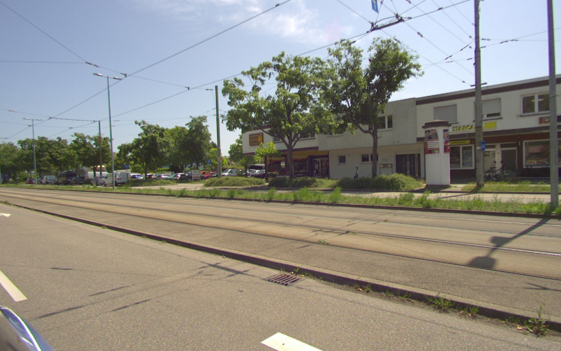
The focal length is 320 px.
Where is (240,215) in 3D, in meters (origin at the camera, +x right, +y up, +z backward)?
(-1.37, -1.34, -10.97)

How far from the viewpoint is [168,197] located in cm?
2020

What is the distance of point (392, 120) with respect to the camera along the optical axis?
28.4 meters

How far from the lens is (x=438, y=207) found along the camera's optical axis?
32.7 feet

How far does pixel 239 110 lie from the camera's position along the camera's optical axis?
25787mm

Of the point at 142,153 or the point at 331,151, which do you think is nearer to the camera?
the point at 331,151

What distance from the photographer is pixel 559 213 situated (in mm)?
8105

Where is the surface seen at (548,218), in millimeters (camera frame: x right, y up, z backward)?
(6762, -1061, -8015)

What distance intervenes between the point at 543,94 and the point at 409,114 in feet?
29.1

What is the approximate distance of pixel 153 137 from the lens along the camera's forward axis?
42.7 meters

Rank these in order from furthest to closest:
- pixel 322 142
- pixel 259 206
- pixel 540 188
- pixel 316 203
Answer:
pixel 322 142, pixel 540 188, pixel 259 206, pixel 316 203

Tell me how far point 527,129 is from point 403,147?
952 centimetres

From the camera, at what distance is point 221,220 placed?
32.8 feet

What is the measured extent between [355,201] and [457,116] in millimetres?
17672

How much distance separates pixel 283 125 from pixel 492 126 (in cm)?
1575

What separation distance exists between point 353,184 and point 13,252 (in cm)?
1921

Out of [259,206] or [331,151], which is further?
[331,151]

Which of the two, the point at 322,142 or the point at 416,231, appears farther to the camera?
the point at 322,142

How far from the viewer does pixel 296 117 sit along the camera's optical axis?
23815mm

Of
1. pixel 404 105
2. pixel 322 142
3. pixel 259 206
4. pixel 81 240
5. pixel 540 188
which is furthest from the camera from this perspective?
pixel 322 142

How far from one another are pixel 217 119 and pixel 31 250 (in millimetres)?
28268

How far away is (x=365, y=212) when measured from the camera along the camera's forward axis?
10.7m

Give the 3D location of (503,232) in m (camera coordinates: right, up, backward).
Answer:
(4.71, -1.17, -6.70)
